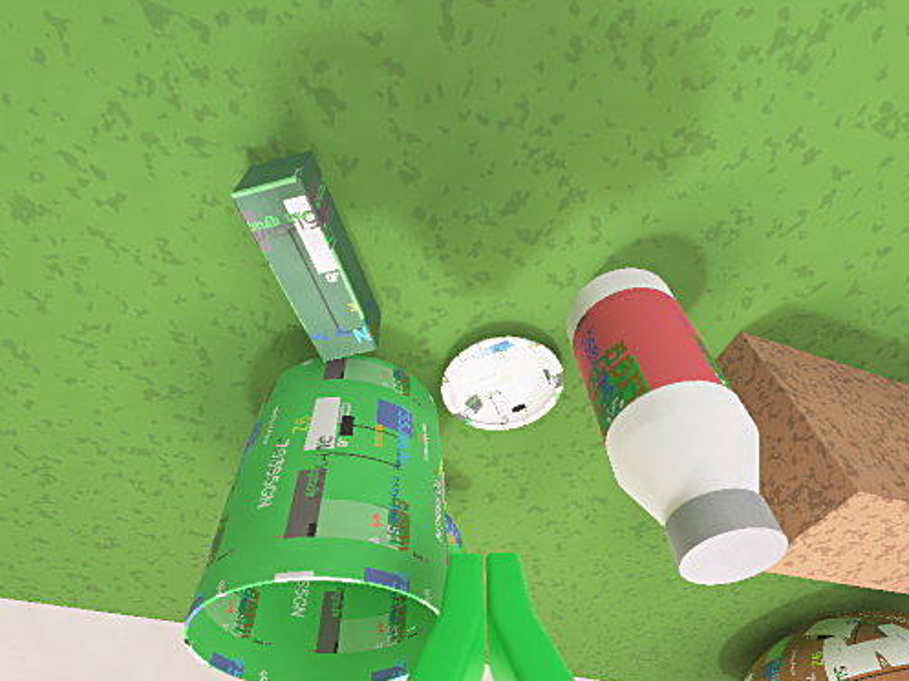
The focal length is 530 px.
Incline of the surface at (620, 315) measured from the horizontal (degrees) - 90°
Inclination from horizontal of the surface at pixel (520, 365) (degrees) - 0°
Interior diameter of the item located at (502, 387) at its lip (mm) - 51 millimeters
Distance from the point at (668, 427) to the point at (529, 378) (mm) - 102 millimeters
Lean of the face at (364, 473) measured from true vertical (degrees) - 1°
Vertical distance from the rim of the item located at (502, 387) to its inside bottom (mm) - 8 millimeters
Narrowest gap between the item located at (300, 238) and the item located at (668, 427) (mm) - 81 millimeters
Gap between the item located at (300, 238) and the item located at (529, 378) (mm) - 36 millimeters
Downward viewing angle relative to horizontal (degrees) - 53°
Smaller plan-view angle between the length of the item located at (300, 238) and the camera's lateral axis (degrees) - 76°
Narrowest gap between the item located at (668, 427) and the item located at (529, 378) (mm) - 8 millimeters
